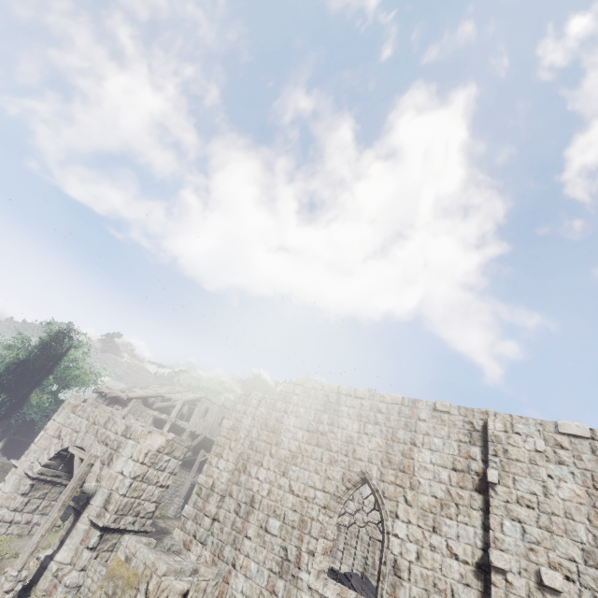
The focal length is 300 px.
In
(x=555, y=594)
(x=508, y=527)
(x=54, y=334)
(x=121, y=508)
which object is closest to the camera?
(x=555, y=594)

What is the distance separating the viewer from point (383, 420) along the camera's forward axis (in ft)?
34.6

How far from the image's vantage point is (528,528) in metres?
7.32

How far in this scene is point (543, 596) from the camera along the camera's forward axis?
6570 millimetres

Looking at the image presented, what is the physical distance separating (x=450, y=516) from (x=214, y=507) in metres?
7.79

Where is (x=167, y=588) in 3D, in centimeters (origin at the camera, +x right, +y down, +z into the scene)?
(-349, 769, 795)

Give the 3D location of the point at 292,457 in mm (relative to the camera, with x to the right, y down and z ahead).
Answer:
(-225, 5860, 11062)

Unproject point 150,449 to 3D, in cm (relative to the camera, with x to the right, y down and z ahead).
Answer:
(-666, 679, 1345)

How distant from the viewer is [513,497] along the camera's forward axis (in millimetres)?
7785

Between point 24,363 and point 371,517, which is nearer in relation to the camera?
point 371,517

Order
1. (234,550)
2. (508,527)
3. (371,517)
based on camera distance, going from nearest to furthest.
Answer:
1. (508,527)
2. (234,550)
3. (371,517)

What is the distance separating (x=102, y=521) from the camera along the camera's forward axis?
463 inches

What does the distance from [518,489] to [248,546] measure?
8.31m

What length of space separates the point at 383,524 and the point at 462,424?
12.7 ft

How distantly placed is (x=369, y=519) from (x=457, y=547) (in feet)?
35.7

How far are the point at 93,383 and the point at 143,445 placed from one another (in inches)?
825

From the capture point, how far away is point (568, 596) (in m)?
6.61

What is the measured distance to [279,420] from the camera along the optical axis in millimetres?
12164

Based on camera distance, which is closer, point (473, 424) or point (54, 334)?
point (473, 424)

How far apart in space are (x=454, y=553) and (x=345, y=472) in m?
3.47

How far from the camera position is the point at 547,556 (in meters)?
6.92

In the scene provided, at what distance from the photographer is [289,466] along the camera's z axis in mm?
10914
